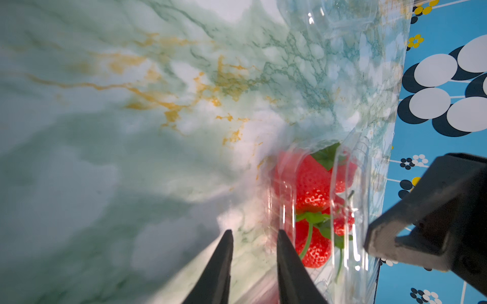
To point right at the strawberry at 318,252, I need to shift 45 millimeters to the right and 25 millimeters down.
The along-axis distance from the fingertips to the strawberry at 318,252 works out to 8 millimeters.
